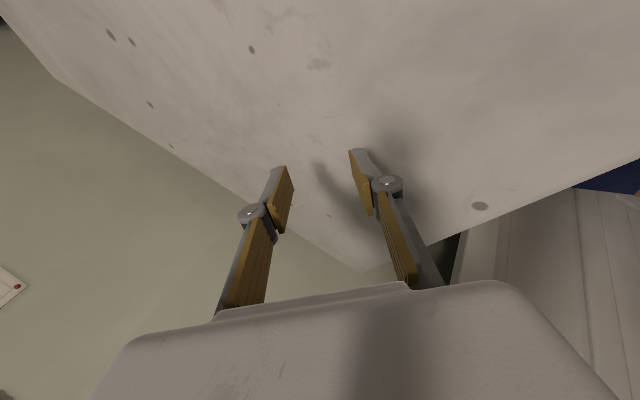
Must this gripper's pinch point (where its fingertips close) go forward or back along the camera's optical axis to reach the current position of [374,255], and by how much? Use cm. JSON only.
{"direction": "forward", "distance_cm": 24.3}

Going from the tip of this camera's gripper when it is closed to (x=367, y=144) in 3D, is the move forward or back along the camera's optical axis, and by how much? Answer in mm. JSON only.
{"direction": "forward", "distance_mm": 61}

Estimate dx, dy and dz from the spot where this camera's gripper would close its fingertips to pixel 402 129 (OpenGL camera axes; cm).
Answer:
(7.3, 4.8, -2.9)

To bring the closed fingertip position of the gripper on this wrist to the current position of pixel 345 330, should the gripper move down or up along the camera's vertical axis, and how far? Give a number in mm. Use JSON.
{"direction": "down", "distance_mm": 41}

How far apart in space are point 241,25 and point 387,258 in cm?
37.4

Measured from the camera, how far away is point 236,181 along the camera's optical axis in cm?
47.6

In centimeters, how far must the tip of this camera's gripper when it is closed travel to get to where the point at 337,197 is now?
16.3

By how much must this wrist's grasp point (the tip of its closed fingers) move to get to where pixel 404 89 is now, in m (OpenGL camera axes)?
(0.065, 0.071, -0.004)

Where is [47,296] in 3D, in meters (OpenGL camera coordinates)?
(-0.581, -0.206, -0.486)

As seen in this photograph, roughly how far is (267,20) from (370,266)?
0.419 m

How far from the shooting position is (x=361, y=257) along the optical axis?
1.475ft

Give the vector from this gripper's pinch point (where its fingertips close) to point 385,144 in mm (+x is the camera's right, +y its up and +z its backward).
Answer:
(64, 40, -50)

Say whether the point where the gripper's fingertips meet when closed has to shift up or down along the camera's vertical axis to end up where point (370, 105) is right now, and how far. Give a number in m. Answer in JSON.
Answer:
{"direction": "up", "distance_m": 0.068}

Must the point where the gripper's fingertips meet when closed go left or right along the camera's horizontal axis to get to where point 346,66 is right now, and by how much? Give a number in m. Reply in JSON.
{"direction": "right", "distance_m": 0.021}

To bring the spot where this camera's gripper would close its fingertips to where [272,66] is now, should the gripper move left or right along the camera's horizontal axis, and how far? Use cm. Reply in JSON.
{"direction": "left", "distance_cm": 4.6}

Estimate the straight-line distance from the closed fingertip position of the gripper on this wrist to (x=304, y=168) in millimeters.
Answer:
152

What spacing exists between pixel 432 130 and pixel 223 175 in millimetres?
423

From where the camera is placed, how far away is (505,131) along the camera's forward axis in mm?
163

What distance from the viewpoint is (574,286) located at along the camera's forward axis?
0.590 meters

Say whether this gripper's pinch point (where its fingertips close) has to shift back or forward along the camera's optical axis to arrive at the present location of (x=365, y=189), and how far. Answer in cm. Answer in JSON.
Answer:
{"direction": "back", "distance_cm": 4.1}
